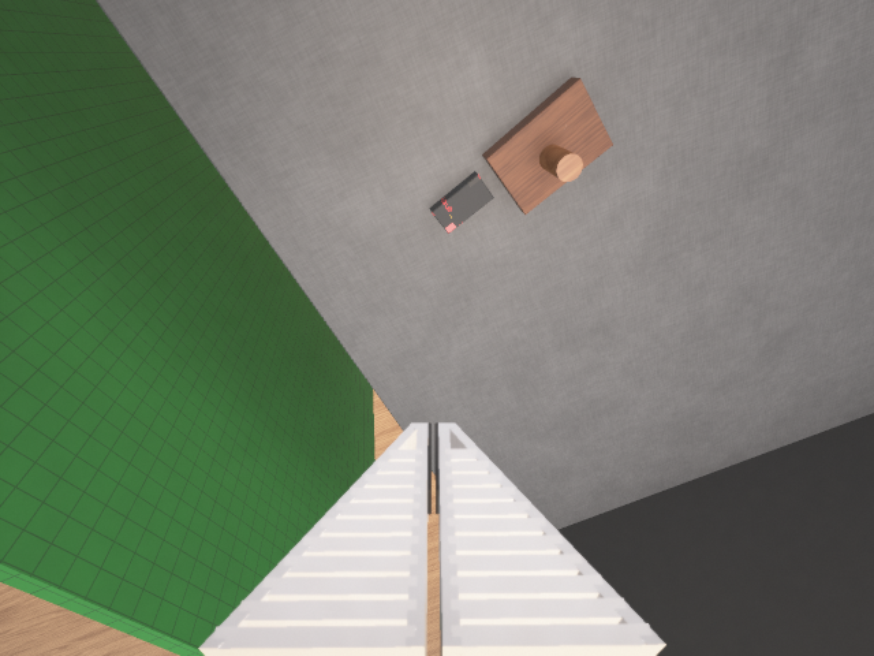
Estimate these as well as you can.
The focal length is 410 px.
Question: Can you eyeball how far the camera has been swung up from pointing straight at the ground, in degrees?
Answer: ~35°.

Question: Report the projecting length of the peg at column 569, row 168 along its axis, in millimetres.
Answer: ~41 millimeters.

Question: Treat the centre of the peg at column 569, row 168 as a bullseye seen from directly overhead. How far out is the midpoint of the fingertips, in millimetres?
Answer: ~147 millimeters.

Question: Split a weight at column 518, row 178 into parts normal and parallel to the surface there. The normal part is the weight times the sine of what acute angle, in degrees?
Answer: ~90°.

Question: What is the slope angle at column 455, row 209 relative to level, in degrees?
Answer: ~0°.

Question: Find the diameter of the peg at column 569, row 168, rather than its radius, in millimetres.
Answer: ~22 millimeters.

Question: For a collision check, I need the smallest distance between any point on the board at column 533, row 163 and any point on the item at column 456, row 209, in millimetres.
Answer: ~13 millimeters.

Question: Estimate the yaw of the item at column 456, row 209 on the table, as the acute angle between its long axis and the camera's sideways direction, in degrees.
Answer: ~37°.

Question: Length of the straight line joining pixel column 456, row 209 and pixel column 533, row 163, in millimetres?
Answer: ~78 millimeters.

